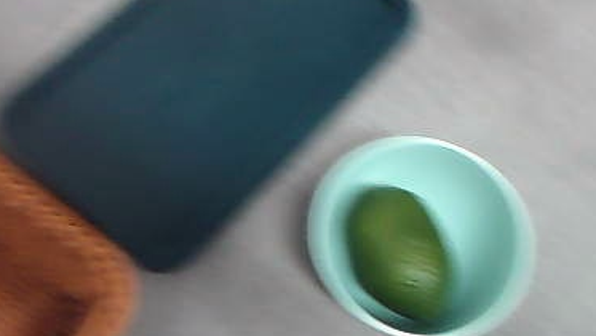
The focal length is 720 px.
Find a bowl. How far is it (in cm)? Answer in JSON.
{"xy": [478, 212], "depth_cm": 44.0}
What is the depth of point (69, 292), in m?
0.424
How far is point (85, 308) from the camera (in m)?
0.418
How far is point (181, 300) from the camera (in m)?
0.446
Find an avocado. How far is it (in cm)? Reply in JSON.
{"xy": [397, 252], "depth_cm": 41.3}
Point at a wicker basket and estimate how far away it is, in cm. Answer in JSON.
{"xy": [13, 292], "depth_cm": 43.5}
